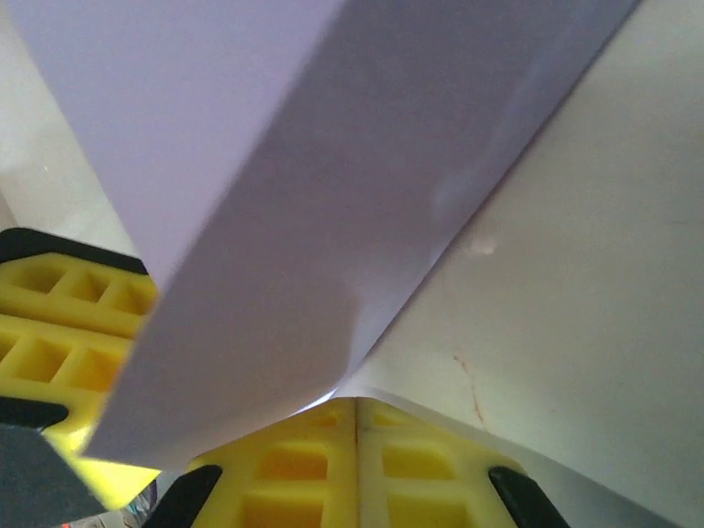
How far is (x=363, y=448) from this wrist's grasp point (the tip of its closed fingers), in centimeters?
2.5

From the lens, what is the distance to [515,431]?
0.235 feet

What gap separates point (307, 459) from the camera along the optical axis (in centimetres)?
7.3

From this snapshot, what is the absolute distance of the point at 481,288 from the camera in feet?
0.21

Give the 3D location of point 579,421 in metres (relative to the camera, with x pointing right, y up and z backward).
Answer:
(0.033, -0.023, -0.062)

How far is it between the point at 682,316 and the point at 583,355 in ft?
0.04

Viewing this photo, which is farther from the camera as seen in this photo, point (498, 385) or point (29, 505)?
point (29, 505)

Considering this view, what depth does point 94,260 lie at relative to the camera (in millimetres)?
120

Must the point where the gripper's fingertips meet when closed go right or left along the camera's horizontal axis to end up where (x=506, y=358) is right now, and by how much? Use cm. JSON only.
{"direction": "right", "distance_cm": 2.3}

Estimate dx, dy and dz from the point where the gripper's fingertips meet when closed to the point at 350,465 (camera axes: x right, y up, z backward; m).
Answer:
(-0.001, 0.004, 0.030)

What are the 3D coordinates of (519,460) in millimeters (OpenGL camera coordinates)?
(29, -34, -73)

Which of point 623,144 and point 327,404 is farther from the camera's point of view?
point 327,404

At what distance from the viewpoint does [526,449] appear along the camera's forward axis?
0.234ft

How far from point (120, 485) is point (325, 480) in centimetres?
6.4

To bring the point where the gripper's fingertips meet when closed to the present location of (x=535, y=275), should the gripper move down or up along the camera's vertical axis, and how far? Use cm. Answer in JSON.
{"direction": "up", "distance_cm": 3.2}

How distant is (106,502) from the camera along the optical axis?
100 mm

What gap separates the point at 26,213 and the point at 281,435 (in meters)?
0.53

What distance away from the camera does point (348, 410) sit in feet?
0.27

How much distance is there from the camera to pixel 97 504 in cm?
10.1

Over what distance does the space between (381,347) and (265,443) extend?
3.0 centimetres

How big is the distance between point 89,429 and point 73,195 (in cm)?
21.5

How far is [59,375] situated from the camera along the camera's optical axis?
0.09 metres

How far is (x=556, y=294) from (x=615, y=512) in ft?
0.12

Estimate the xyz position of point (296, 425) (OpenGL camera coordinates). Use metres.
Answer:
(-0.010, -0.029, -0.077)

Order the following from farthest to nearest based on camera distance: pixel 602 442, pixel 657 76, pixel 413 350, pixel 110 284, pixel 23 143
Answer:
pixel 23 143, pixel 110 284, pixel 413 350, pixel 602 442, pixel 657 76

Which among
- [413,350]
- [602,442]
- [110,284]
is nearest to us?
[602,442]

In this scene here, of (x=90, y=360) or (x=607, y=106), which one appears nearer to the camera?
(x=607, y=106)
